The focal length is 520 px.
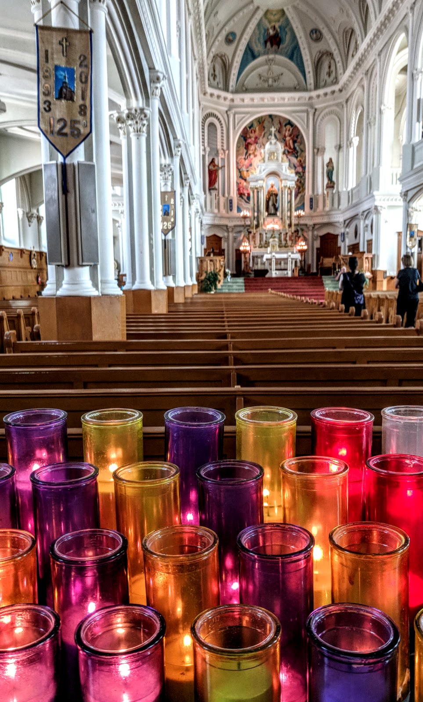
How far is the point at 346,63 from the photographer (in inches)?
920

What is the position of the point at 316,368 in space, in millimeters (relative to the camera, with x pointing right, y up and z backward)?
(476, -80, -2377)

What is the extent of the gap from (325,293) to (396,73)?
32.3ft

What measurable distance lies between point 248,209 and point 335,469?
87.5 feet

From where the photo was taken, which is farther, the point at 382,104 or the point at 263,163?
the point at 263,163

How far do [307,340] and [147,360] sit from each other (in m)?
1.15

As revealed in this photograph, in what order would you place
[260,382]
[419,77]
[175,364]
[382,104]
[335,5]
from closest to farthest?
[260,382]
[175,364]
[419,77]
[382,104]
[335,5]

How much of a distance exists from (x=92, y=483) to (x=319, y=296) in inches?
747

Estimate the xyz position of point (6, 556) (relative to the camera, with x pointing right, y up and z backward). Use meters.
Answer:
(-0.25, -0.26, -0.65)

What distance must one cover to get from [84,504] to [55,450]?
0.27 meters

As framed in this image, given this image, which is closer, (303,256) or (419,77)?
(419,77)

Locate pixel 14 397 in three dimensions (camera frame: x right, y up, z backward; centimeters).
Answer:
(-74, -17, -197)

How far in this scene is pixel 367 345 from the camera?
3521mm

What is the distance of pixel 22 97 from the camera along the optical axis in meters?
10.7

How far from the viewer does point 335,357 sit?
9.88 ft

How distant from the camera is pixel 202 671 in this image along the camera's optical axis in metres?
0.49

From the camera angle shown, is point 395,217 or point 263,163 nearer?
point 395,217

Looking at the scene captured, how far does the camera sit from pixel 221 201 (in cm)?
2609

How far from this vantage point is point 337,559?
619 millimetres

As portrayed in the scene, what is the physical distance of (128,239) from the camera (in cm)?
778

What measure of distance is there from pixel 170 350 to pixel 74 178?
176 cm

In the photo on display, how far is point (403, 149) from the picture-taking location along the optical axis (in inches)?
608

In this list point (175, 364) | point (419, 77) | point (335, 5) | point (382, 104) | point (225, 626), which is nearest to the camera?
point (225, 626)
